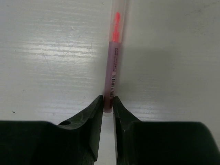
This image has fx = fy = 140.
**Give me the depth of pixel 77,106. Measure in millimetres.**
about 156 mm

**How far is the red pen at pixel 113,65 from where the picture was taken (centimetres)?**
about 13.5 cm

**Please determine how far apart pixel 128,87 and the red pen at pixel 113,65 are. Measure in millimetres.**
about 30 mm

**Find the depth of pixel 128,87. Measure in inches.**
about 5.8 in

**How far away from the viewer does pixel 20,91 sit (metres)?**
about 0.151 m

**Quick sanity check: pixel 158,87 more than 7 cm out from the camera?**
yes

